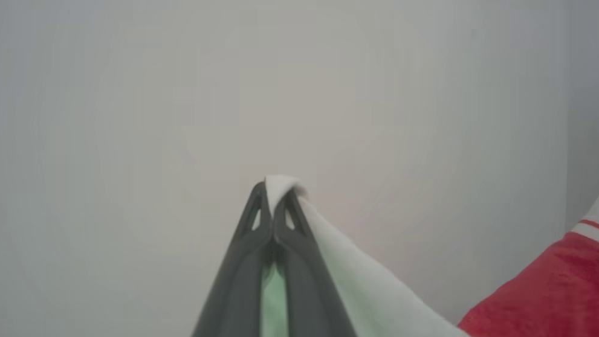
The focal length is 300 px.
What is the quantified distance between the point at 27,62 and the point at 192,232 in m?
0.247

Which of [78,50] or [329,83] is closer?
[78,50]

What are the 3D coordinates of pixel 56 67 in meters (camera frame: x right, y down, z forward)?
(-0.247, -0.103, 0.277)

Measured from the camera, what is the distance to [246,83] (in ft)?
1.145

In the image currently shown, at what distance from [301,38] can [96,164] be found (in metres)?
0.282

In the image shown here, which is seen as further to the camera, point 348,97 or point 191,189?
point 348,97

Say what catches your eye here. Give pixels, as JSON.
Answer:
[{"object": "garment", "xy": [556, 301]}]

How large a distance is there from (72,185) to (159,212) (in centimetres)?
9.3

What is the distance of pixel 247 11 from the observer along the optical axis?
34.3 cm

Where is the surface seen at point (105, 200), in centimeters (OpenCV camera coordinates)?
(-21.0, 3.5, 30.5)

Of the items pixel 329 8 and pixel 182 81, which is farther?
pixel 329 8

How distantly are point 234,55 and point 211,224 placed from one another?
0.205 m

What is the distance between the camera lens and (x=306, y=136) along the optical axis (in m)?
0.390

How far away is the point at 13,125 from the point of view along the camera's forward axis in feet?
0.879

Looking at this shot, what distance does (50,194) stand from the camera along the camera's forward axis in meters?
0.284

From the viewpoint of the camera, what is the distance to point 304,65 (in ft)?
1.237

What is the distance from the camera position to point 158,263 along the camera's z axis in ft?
1.084

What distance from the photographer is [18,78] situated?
10.49 inches
